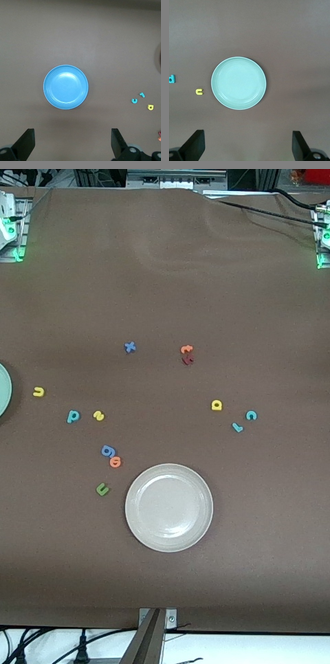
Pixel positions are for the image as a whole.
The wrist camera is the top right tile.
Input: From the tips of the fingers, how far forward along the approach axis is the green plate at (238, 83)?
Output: About 39.9 cm.
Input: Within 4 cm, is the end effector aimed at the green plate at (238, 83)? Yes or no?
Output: No.
